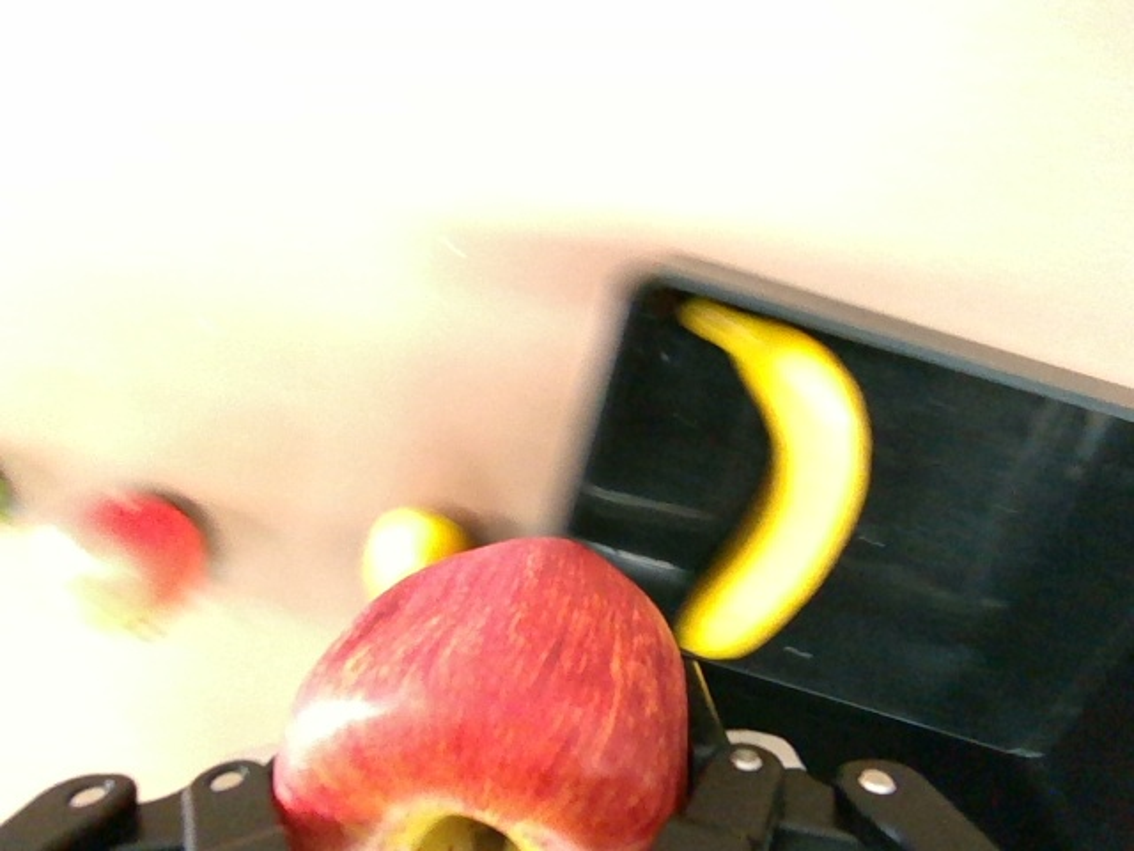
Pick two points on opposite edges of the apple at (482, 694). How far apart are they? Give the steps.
Real size ~ 6.2 cm
Edges: (298, 694), (686, 694)
Apparent size = 686 - 298 = 388 px
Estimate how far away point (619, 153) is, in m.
0.304
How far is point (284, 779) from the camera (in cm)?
10.0
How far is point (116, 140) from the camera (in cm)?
33.3
